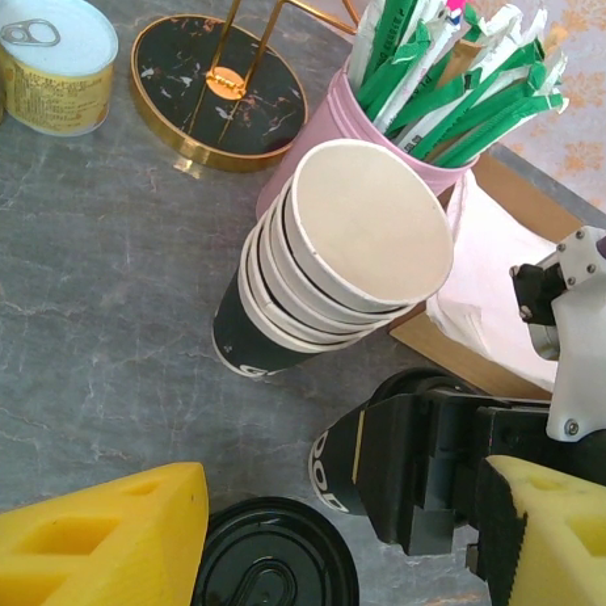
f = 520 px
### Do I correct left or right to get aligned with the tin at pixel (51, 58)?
Left.

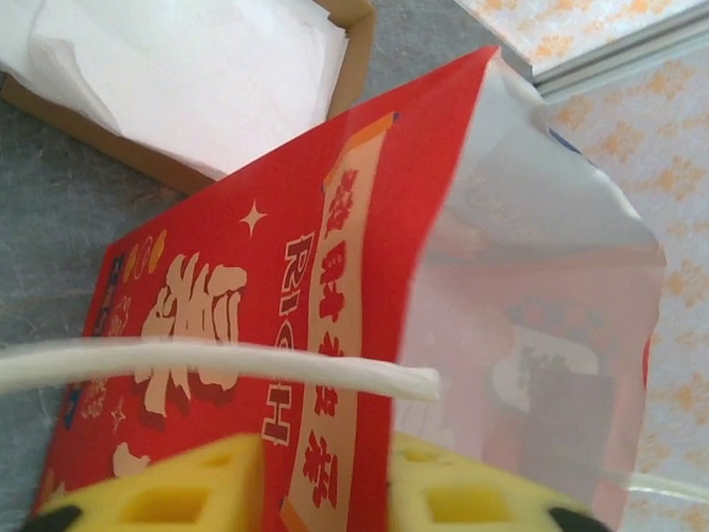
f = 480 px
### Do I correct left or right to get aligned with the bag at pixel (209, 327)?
Left.

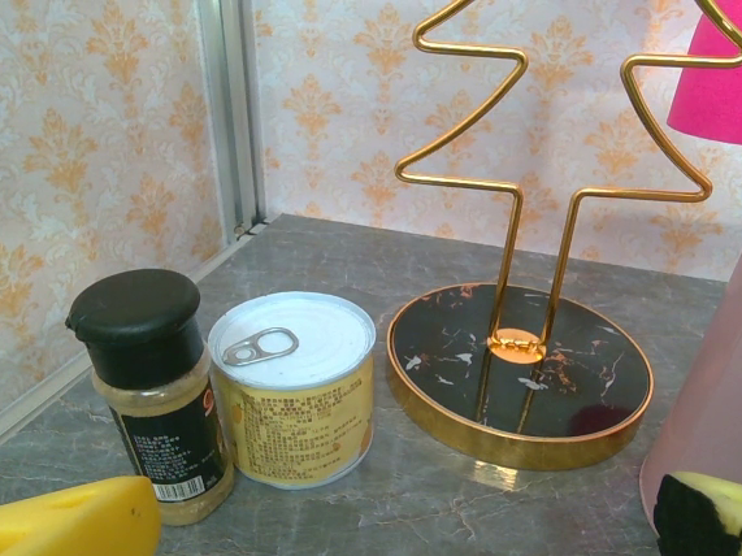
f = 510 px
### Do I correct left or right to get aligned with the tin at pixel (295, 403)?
Left.

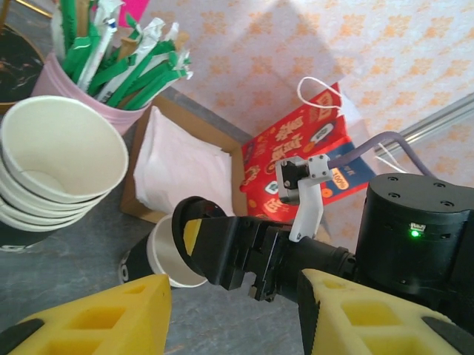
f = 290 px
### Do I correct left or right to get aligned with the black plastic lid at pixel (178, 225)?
Left.

